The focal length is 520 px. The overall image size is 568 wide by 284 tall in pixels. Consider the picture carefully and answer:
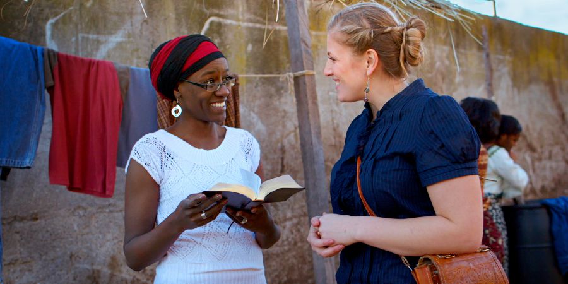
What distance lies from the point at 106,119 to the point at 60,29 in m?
0.90

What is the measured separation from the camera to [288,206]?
444cm

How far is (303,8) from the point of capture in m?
3.48

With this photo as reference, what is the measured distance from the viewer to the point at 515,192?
4.62 metres

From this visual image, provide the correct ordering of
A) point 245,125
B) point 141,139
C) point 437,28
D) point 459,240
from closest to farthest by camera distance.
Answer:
1. point 459,240
2. point 141,139
3. point 245,125
4. point 437,28

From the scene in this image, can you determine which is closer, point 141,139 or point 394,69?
point 394,69

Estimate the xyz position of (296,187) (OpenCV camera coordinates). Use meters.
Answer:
(0.05, 0.16, 1.88)

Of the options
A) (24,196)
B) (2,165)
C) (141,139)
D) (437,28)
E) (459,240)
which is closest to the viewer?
(459,240)

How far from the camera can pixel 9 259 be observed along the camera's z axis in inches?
124

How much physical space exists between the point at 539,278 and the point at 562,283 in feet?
0.64

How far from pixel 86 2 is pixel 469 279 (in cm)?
311

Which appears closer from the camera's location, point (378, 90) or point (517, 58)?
point (378, 90)

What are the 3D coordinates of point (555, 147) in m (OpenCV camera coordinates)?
(3.67, 0.07, 7.05)

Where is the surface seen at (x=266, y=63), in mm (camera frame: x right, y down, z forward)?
(-148, -668, 4441)

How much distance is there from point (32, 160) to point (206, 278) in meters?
1.24

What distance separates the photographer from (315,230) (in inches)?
75.6

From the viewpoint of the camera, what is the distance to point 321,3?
483cm

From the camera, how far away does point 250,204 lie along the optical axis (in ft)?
6.45

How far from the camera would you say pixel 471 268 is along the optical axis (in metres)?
1.64

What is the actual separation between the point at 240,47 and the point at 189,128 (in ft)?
6.79

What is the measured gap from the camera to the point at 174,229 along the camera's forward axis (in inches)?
78.1

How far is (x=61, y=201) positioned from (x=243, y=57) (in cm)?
180

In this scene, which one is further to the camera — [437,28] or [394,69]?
[437,28]
